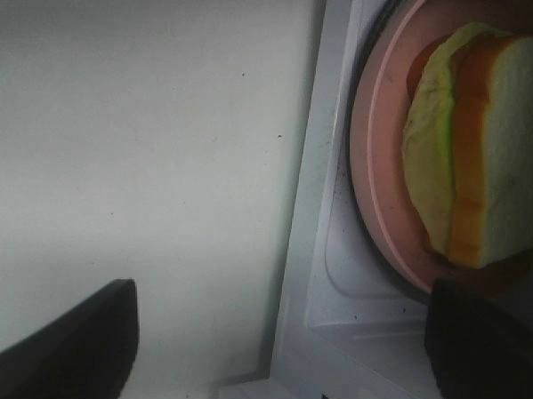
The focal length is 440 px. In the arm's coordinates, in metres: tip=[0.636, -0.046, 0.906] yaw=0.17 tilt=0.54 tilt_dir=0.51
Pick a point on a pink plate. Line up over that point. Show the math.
Pink plate: pixel (420, 21)
Spot straight below the gripper: (141, 203)
Offset right in the image ≈ 0.160 m
Offset up in the image ≈ 0.107 m
Image right, in the arm's axes = (cos(yaw), sin(yaw)) = (cos(0.17), sin(0.17)) = (0.986, 0.169)
Image up, in the arm's axes = (-sin(yaw), cos(yaw)) = (-0.169, 0.986)
Move = offset right × image right + offset up × image up = 0.160 × (0.986, 0.169) + 0.107 × (-0.169, 0.986) = (0.140, 0.133) m
New position = tip + move = (0.636, -0.046) + (0.140, 0.133) = (0.776, 0.087) m
Length of the move = √(0.140² + 0.133²) = 0.193 m
Already lined up (within 0.02 m)? 0.193 ≥ 0.02, so no
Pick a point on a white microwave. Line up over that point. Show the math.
White microwave: pixel (368, 323)
Spot straight below the gripper: (141, 203)
Offset right in the image ≈ 0.131 m
Offset up in the image ≈ -0.084 m
Image right, in the arm's axes = (cos(yaw), sin(yaw)) = (cos(0.17), sin(0.17)) = (0.986, 0.169)
Image up, in the arm's axes = (-sin(yaw), cos(yaw)) = (-0.169, 0.986)
Move = offset right × image right + offset up × image up = 0.131 × (0.986, 0.169) + (-0.084) × (-0.169, 0.986) = (0.143, -0.061) m
New position = tip + move = (0.636, -0.046) + (0.143, -0.061) = (0.779, -0.107) m
Length of the move = √(0.143² + (-0.061)²) = 0.155 m
Already lined up (within 0.02 m)? 0.155 ≥ 0.02, so no
